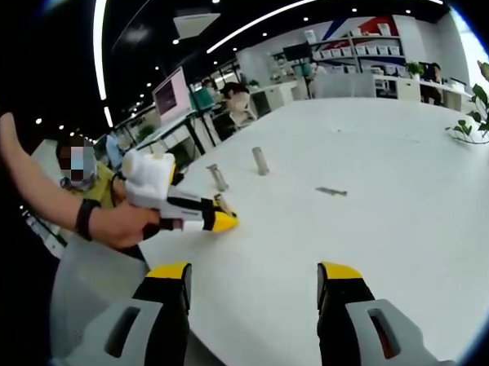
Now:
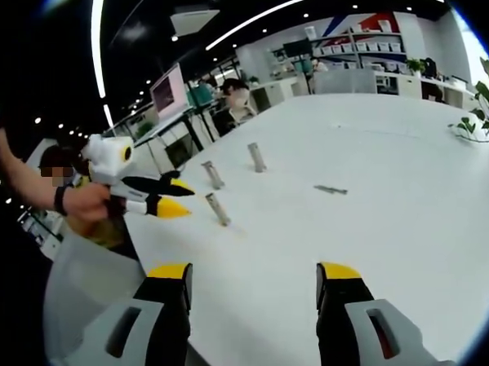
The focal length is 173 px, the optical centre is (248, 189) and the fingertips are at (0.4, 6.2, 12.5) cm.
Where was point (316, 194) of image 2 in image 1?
[317, 196]
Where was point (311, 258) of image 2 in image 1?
[312, 259]
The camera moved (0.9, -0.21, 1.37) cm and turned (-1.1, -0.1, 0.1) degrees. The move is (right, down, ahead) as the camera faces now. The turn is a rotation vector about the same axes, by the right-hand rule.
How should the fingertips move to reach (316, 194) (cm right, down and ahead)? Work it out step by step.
Match in image 1: (317, 196)
Lens distortion: small
Without the rotation = (317, 196) rotated by (1.1, 0.1, -0.1) degrees = (317, 193)
Parallax in x = 317 - 316 = 1 px, too small to triangulate
Estimated depth: about 26.8 cm
Right of the camera: about 11.1 cm
Down from the camera: about 0.9 cm
Offset = (right, down, depth) - fingertips = (11.1, 0.9, 26.8) - (0.4, 6.2, 12.5) = (10.7, -5.3, 14.3) cm
Would the fingertips close on that exact spot? no
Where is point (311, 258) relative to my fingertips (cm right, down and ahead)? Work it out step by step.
Match in image 1: (312, 259)
Lens distortion: too large to triangulate
Estimated depth: about 18.5 cm
Right of the camera: about 7.4 cm
Down from the camera: about 8.3 cm
Offset = (right, down, depth) - fingertips = (7.4, 8.3, 18.5) - (0.4, 6.2, 12.5) = (7.0, 2.1, 6.0) cm
Would the fingertips close on that exact spot? no
